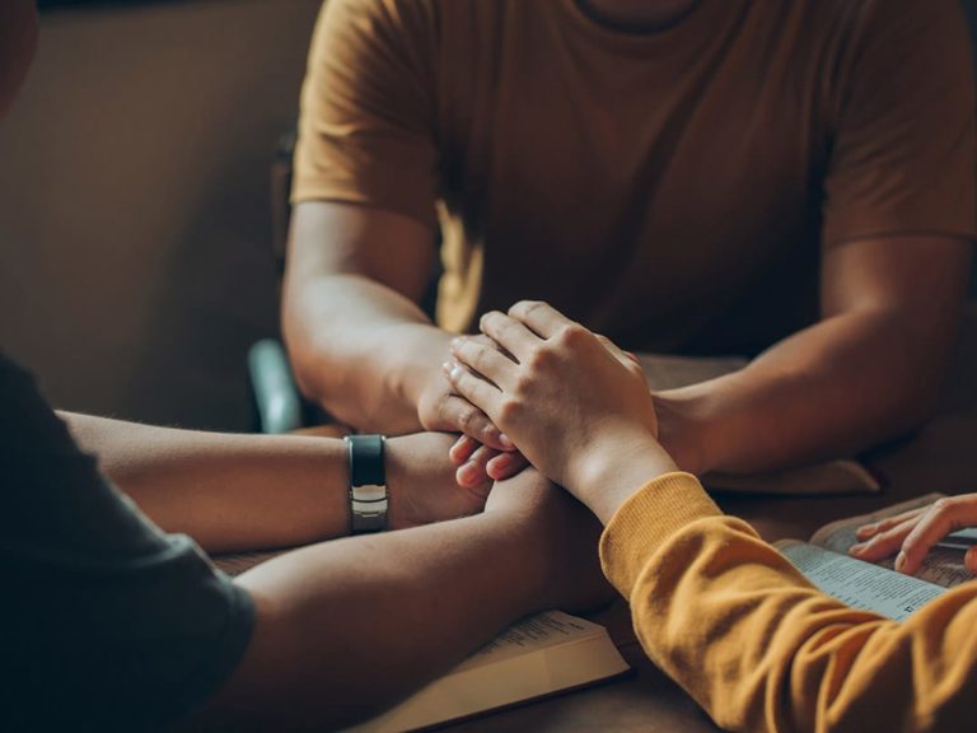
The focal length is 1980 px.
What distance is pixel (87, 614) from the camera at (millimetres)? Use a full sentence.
The depth of pixel (87, 614) is 1106 millimetres.
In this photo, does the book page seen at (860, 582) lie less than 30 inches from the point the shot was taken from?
No
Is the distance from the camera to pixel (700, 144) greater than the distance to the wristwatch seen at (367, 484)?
Yes
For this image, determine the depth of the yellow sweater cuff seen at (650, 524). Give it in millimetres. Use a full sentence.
The camera sees the yellow sweater cuff seen at (650, 524) at a depth of 1278 millimetres.
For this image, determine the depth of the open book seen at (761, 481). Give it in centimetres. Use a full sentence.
Looking through the camera, the open book seen at (761, 481) is about 161 centimetres away.
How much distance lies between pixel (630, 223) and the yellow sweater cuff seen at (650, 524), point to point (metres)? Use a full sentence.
Between pixel (630, 223) and the yellow sweater cuff seen at (650, 524), the distance is 0.73 metres.
